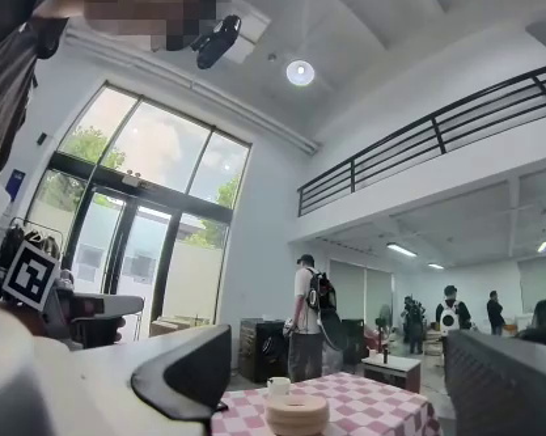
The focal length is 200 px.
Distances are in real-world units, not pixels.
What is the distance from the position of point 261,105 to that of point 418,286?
713.2 centimetres

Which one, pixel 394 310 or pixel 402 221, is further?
pixel 394 310

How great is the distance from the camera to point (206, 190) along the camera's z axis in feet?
12.758

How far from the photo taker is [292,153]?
4.824m

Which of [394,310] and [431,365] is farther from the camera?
[394,310]

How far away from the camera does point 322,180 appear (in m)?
3.984

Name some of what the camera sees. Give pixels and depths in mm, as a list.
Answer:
- box [295,415]: 427 mm

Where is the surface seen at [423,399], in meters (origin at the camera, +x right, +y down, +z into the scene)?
(0.559, 0.760, 0.452)

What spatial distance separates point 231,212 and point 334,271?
2.764 meters

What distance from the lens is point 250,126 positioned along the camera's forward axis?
440.5 centimetres

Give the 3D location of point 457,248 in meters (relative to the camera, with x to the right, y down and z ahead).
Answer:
(4.257, 0.652, 3.271)

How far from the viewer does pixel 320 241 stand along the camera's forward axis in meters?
4.485

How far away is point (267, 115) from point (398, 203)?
10.818 ft

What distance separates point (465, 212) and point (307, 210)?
299.6 cm

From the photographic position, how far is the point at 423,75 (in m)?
2.334

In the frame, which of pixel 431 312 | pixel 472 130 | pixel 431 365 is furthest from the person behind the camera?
pixel 431 312

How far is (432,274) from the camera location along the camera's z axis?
15.779 feet

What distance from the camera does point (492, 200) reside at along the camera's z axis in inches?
63.71
